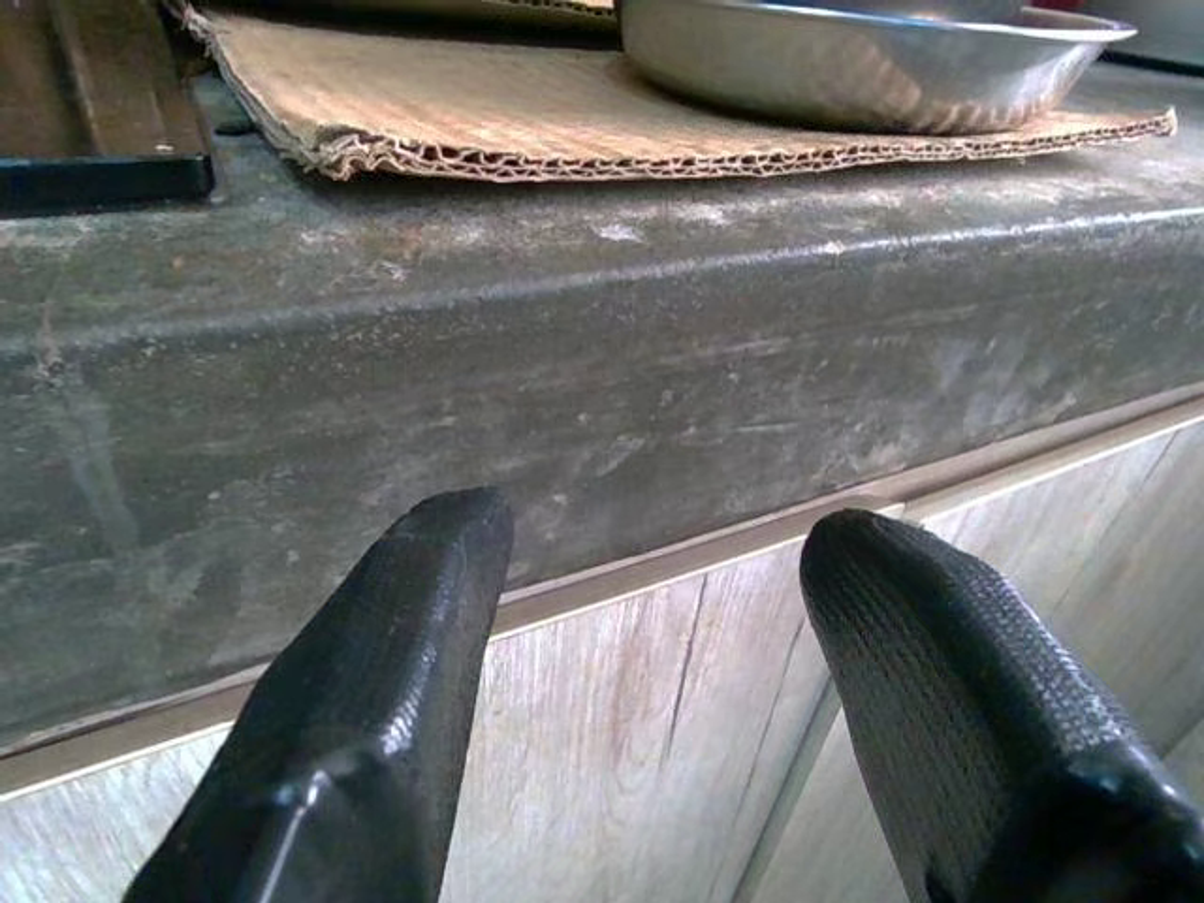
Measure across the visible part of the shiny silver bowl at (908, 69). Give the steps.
Real span ≈ 13.2 cm
Edges: (633, 60), (1081, 75)
Span in pixels = √((1081 - 633)² + (75 - 60)²) = 448 px
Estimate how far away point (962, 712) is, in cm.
6.4
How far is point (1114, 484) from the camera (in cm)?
31.5
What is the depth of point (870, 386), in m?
0.20
